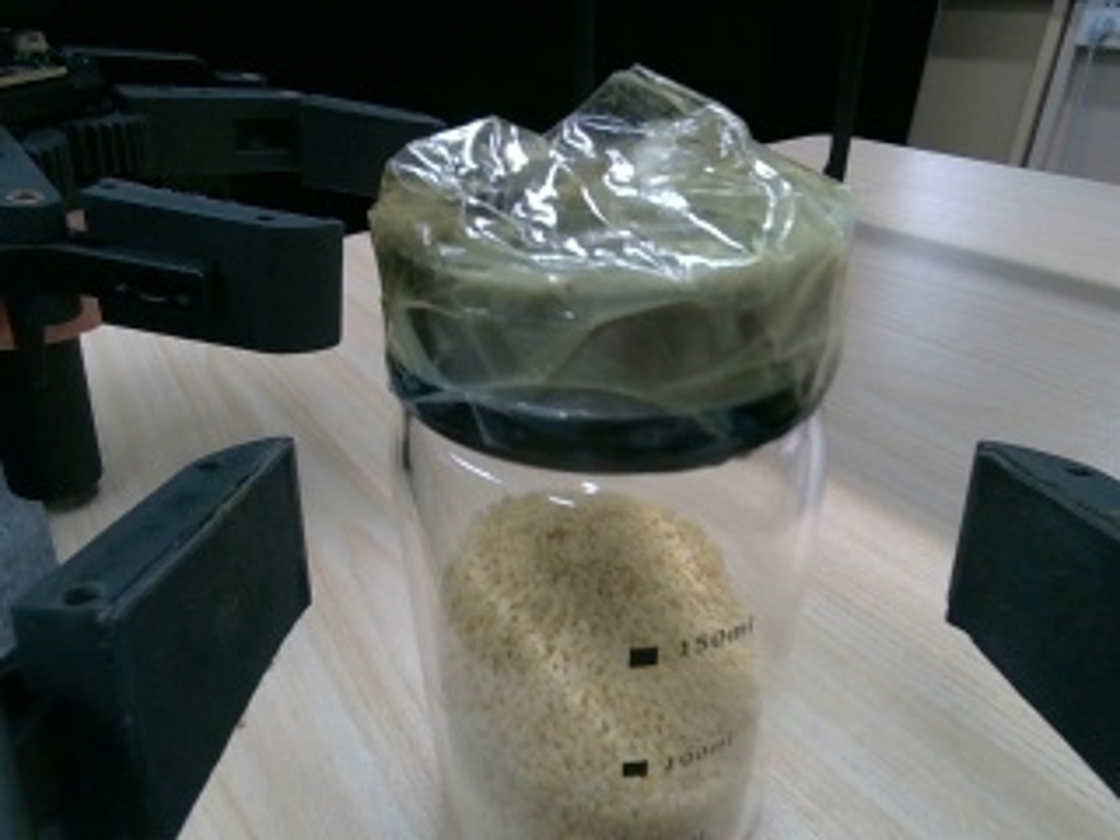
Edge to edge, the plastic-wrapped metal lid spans 4.7 cm.
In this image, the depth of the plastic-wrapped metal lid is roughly 6.9 cm.
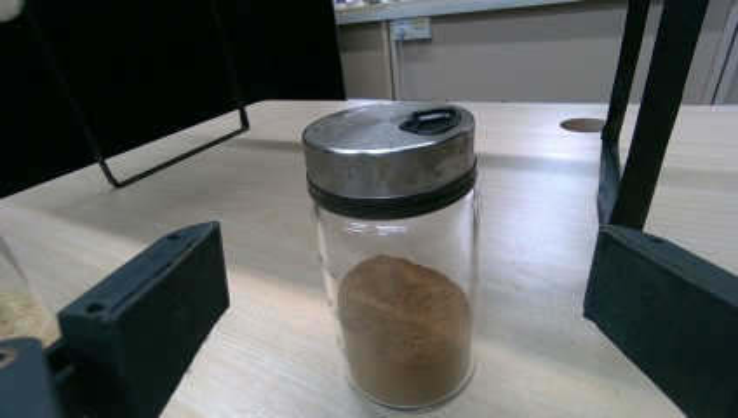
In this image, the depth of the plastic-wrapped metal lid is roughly 10.0 cm.
